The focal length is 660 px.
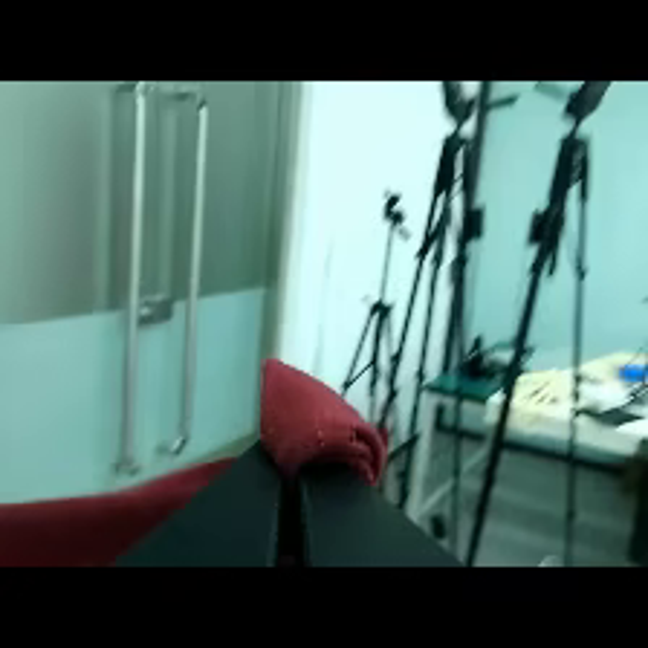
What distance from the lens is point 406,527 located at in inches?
5.31

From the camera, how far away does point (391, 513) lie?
0.465ft
